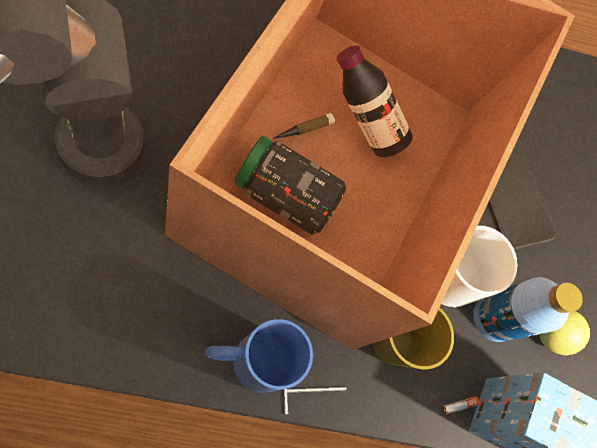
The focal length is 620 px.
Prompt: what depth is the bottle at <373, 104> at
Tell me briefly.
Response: It's 29.0 in away.

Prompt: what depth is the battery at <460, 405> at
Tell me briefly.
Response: It's 28.8 in away.

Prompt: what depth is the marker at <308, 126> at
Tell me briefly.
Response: It's 31.1 in away.

